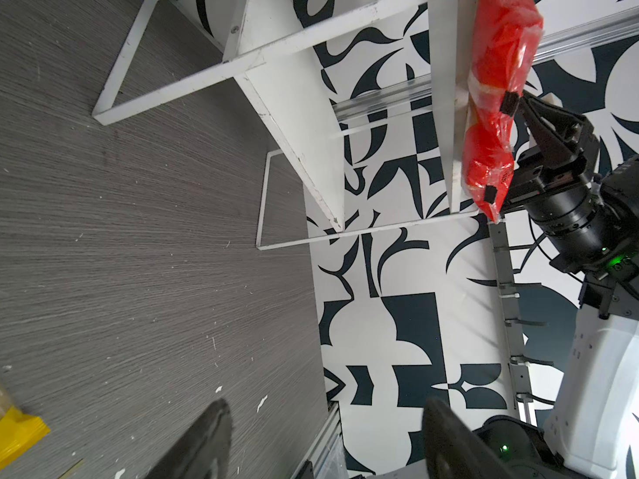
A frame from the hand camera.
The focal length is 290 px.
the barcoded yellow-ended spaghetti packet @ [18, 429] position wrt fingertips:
19.9 cm left, 9.7 cm down, 6.4 cm forward
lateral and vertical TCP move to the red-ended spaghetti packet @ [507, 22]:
10.6 cm right, 12.1 cm up
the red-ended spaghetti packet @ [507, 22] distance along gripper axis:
14.0 cm
